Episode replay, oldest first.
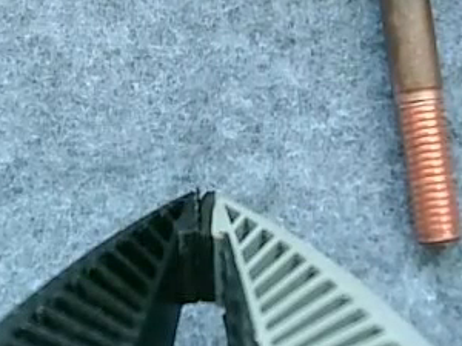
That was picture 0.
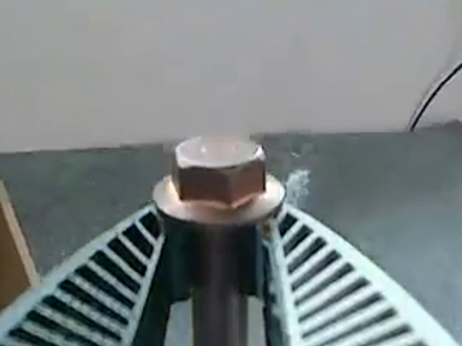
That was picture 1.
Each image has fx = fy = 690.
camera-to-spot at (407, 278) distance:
51.0 centimetres
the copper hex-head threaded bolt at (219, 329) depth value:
11.9 centimetres
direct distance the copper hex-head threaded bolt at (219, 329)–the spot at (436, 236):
48.1 centimetres
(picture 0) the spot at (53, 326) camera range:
9.6 centimetres
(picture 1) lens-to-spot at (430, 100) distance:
69.1 centimetres
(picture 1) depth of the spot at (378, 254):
52.2 centimetres
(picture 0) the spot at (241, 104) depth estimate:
14.3 centimetres
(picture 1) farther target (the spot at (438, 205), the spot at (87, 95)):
the spot at (438, 205)
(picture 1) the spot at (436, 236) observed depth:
56.9 centimetres
